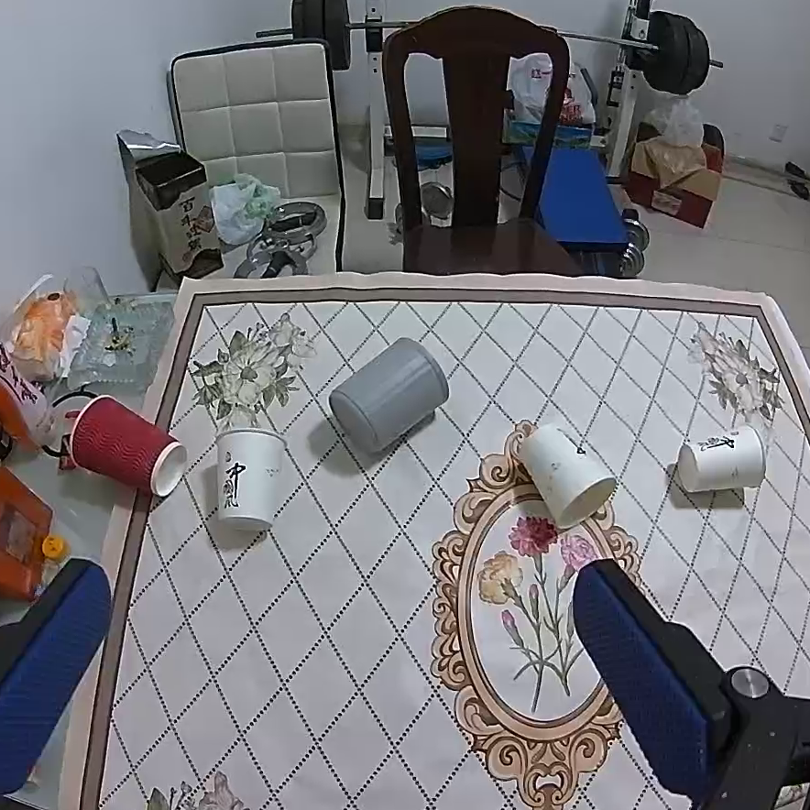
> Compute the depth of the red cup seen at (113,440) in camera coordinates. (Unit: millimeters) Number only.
542
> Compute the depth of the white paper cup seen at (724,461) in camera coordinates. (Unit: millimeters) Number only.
479
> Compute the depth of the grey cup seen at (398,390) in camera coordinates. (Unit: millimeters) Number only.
546
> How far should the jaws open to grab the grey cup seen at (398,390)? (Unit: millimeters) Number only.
78
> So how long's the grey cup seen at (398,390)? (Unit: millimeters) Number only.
116
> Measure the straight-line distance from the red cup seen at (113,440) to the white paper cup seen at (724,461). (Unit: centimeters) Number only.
63.4
